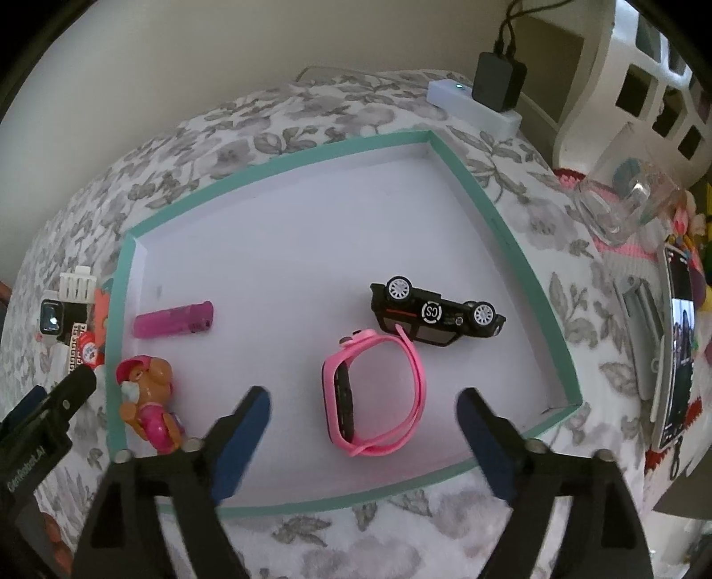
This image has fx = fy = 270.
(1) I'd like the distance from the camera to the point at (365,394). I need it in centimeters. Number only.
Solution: 14.7
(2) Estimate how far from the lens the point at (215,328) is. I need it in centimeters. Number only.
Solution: 16.8
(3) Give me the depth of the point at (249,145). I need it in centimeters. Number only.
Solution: 24.8
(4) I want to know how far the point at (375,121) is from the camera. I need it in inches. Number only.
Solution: 9.7
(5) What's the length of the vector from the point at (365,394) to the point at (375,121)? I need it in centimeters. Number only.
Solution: 27.5
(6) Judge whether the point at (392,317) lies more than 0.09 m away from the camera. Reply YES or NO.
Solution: YES
